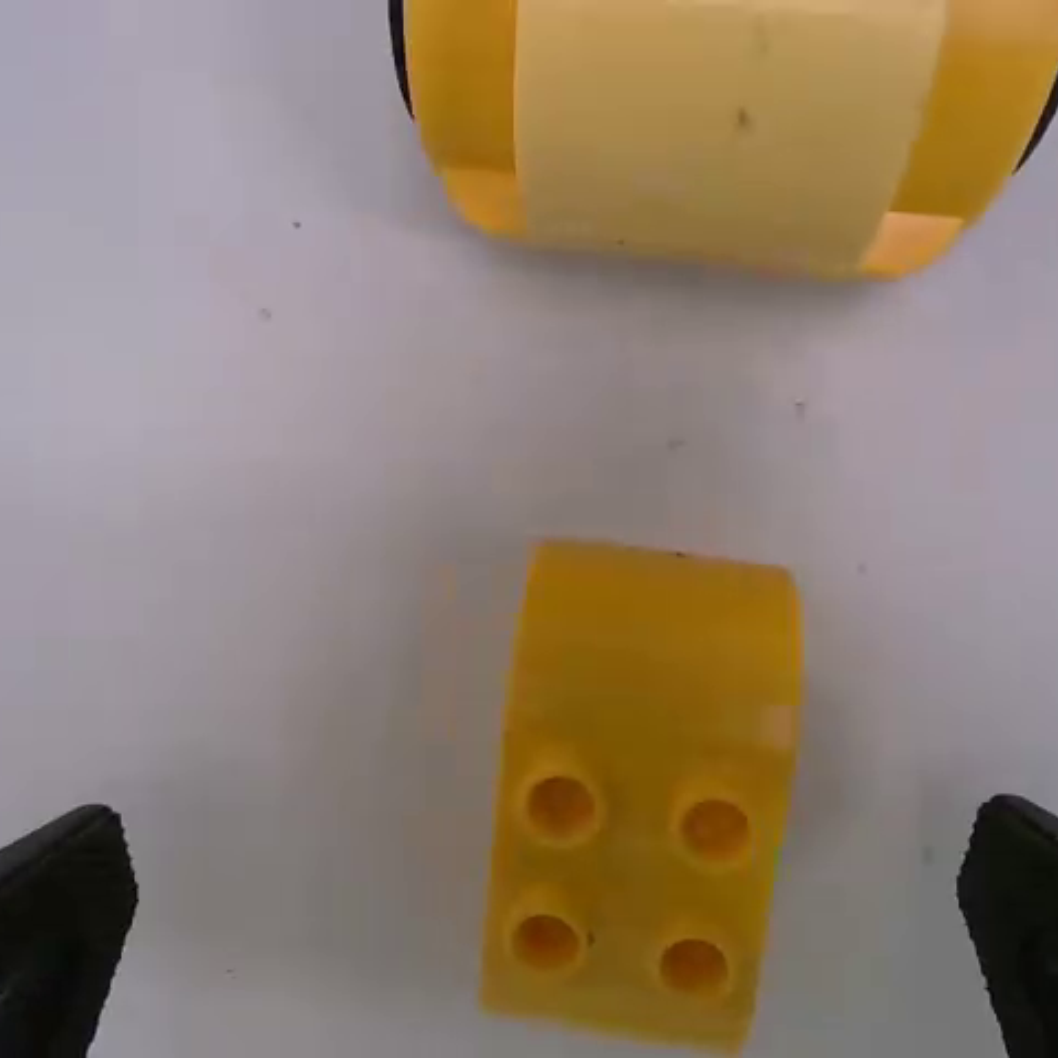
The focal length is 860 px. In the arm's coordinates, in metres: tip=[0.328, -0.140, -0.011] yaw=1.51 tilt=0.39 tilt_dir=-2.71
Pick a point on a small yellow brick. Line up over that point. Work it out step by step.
Small yellow brick: pixel (642, 730)
Spot straight below the gripper: (550, 849)
Gap right in the picture ≈ 0.010 m
Gap up in the picture ≈ 0.015 m
Picture right, in the arm's axes = (cos(yaw), sin(yaw)) = (cos(1.51), sin(1.51)) = (0.061, 0.998)
Picture up, in the arm's axes = (-sin(yaw), cos(yaw)) = (-0.998, 0.061)
Move = gap right × picture right + gap up × picture up = 0.010 × (0.061, 0.998) + 0.015 × (-0.998, 0.061) = (-0.014, 0.011) m
Target = tip + move = (0.328, -0.140) + (-0.014, 0.011) = (0.314, -0.129) m
Distance to move = √((-0.014)² + 0.011²) = 0.018 m
Lined up before moving (within 0.02 m)? 0.018 < 0.02, so yes
